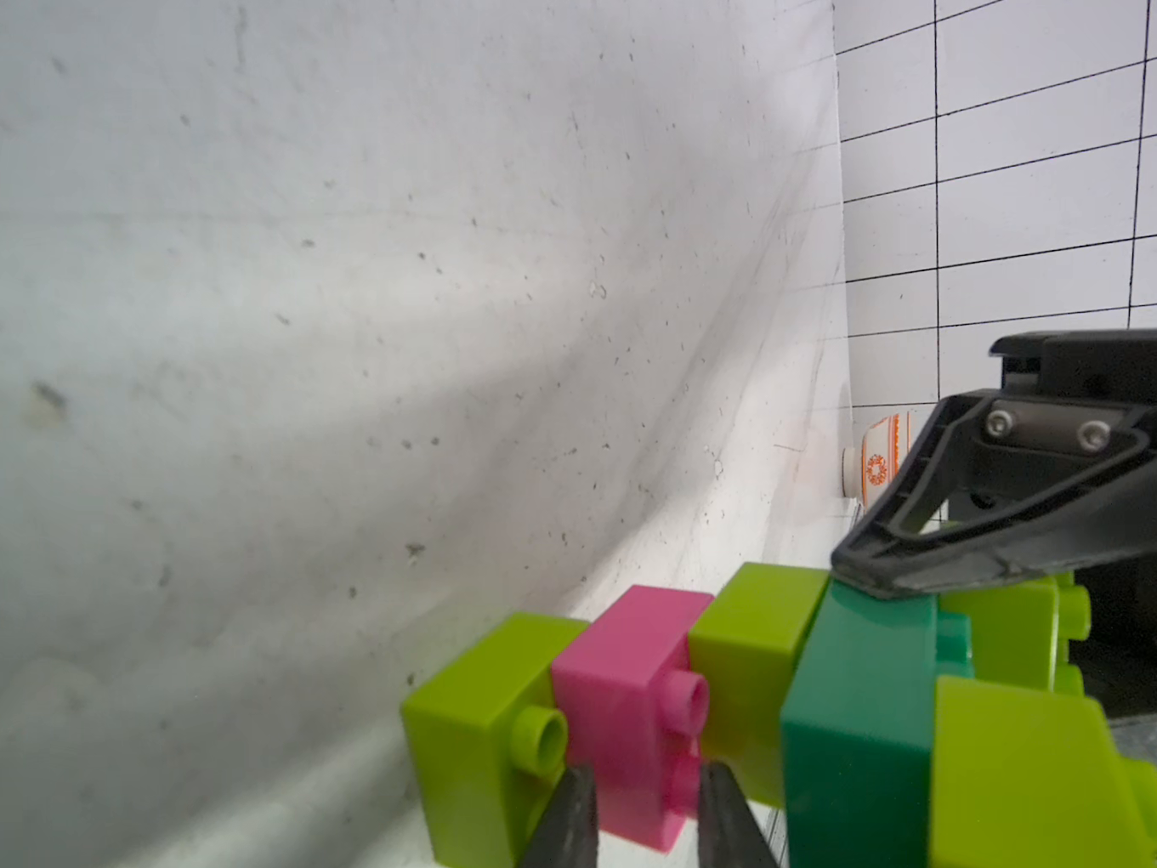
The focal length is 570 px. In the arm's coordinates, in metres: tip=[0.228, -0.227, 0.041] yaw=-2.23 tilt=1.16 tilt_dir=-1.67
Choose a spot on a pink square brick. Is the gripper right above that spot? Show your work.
Pink square brick: at (626, 694)
Where the gripper would land: (612, 787)
Gap right in the picture ≈ -0.004 m
Gap up in the picture ≈ 0.017 m
Picture right, in the arm's axes = (cos(yaw), sin(yaw)) = (cos(-2.23), sin(-2.23)) = (-0.612, -0.790)
Picture up, in the arm's axes = (-sin(yaw), cos(yaw)) = (0.790, -0.612)
Move = gap right · picture right + gap up · picture up = -0.004 · (-0.612, -0.790) + 0.017 · (0.790, -0.612) = (0.016, -0.007) m
Goal = tip + move = (0.228, -0.227) + (0.016, -0.007) = (0.244, -0.234) m
Distance to move = √(0.016² + (-0.007)²) = 0.017 m
Lined up (within 0.02 m)? 0.017 < 0.02, so yes
